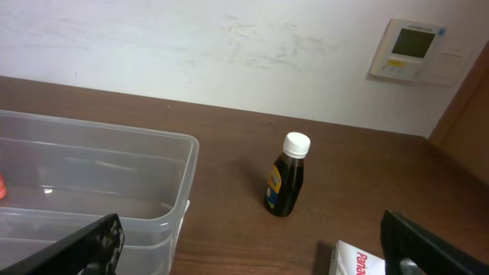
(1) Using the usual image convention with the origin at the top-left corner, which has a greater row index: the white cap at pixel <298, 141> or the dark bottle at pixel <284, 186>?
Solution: The dark bottle
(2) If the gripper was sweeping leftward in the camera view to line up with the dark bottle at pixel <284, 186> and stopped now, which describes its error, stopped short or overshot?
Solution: Overshot
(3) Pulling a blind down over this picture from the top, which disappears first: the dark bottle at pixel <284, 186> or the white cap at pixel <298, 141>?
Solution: The white cap
